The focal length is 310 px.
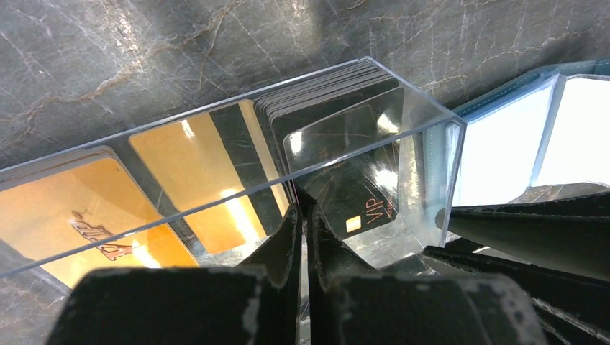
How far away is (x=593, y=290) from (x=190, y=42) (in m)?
0.15

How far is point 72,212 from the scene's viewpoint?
123 mm

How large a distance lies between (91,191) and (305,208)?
0.09 m

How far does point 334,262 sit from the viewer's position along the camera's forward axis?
8.1cm

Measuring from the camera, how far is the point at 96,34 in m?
0.11

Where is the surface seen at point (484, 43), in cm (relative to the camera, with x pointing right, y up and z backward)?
(8.8, 6.6, -15.6)

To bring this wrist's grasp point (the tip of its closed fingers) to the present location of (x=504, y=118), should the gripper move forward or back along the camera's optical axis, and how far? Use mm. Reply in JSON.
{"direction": "forward", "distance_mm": 24}

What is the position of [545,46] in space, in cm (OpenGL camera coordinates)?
(12.9, 7.0, -16.9)

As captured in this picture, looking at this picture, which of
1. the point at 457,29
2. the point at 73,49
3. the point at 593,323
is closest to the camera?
the point at 593,323

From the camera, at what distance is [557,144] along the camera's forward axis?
205mm

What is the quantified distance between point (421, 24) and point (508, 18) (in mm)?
49

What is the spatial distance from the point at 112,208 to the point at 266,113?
7.3 centimetres

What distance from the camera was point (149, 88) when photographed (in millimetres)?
123

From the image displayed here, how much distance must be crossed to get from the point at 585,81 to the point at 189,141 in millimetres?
210

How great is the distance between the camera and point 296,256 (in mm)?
87

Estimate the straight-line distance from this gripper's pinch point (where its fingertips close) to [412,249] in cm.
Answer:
14.7

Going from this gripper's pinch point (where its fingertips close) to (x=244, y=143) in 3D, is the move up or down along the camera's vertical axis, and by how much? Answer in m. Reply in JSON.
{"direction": "up", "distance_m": 0.031}

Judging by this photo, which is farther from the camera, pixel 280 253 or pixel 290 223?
pixel 290 223

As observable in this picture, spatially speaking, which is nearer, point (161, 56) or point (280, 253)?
point (280, 253)

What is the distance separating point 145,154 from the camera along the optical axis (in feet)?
0.42

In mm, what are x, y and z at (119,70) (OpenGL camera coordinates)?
(-72, 39, -117)

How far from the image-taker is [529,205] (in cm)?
11.5

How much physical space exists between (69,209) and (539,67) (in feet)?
0.80

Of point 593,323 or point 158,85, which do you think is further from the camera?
point 158,85

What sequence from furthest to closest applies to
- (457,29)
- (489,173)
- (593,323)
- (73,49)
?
(489,173)
(457,29)
(73,49)
(593,323)

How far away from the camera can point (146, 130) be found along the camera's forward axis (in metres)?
0.13

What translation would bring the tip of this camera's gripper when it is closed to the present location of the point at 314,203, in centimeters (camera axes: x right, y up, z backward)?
(0.4, 0.5, 0.6)
